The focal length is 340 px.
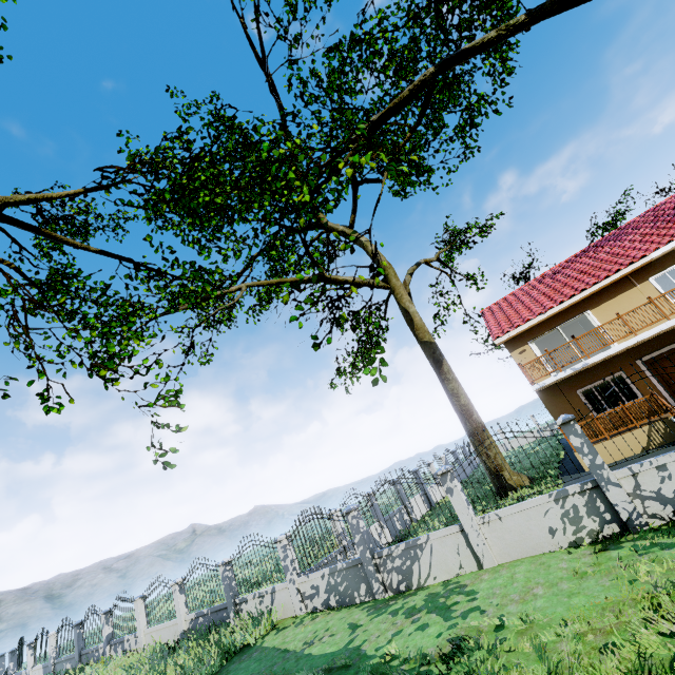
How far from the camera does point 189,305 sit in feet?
34.1

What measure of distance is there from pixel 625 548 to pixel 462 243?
2718 cm

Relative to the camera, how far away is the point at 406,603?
7922 millimetres

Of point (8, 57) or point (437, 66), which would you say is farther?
point (8, 57)

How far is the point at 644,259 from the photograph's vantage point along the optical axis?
48.5 feet

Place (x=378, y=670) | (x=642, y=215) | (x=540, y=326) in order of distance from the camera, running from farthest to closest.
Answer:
(x=642, y=215)
(x=540, y=326)
(x=378, y=670)

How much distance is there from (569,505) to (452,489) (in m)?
2.49

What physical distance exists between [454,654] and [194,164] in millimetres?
12004

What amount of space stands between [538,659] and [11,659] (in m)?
34.0

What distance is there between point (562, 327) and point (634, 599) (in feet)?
66.3

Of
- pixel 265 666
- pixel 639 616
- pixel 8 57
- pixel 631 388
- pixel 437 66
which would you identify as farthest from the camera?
pixel 631 388

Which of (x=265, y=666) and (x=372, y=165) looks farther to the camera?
(x=265, y=666)

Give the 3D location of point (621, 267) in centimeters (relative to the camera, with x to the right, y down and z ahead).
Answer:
(1288, -318, 1530)

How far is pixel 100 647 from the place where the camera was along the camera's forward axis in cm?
1662

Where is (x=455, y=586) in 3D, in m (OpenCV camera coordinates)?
(2.67, 5.65, 7.65)

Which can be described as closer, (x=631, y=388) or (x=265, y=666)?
(x=265, y=666)

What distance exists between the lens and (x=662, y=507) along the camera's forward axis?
668cm

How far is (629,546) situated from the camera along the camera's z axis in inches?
230

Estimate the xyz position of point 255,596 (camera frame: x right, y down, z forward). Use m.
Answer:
(-2.87, 9.09, 11.85)

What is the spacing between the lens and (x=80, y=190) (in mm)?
9219

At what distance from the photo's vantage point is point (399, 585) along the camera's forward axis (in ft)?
30.3

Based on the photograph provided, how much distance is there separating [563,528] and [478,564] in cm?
220

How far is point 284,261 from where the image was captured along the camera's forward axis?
2447 centimetres
